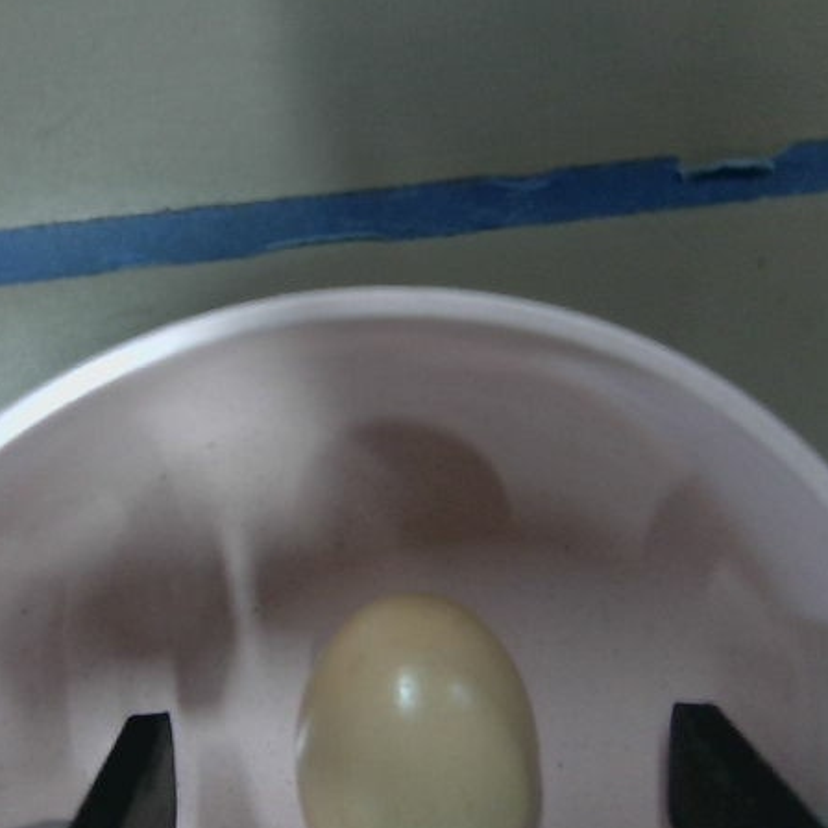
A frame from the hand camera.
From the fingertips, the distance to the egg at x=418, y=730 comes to 1.7 centimeters.
